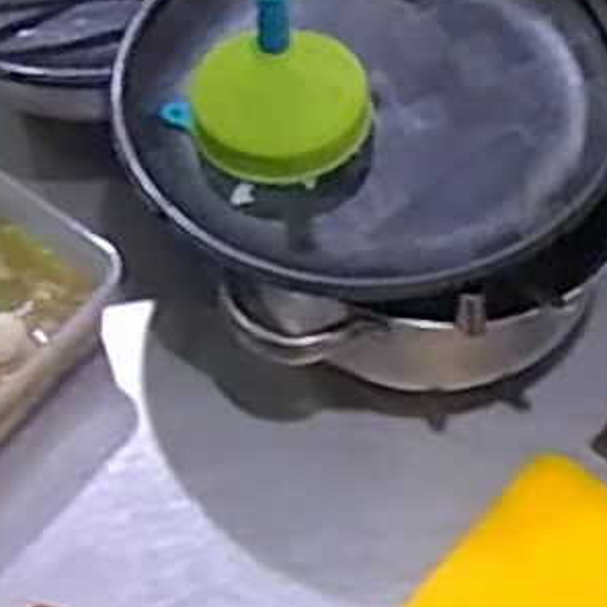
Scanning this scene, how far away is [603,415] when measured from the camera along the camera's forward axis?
69.8cm

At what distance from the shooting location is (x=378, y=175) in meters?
0.670

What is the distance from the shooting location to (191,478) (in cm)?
65.9

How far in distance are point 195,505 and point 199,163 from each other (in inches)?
6.54

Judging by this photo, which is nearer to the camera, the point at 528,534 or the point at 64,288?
the point at 528,534

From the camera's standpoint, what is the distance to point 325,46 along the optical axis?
25.92 inches

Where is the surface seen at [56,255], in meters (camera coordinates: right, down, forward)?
(-0.127, -0.025, 0.690)

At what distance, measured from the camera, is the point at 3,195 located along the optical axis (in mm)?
703

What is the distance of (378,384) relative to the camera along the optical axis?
2.220ft

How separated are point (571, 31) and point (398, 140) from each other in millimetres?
105

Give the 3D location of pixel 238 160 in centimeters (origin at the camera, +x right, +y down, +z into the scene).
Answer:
(-3.1, -6.8, 64.8)

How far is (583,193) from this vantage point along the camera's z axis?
0.619 m

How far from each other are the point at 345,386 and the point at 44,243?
172mm

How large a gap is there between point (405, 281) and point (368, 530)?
0.130 metres

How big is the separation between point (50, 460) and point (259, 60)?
0.222 metres

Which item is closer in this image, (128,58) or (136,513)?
(136,513)

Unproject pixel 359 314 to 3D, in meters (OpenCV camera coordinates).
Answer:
(0.026, 0.005, 0.617)

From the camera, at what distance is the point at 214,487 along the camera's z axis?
657 mm

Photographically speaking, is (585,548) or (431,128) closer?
(585,548)

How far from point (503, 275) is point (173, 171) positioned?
0.169 m

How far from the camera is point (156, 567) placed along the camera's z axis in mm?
631
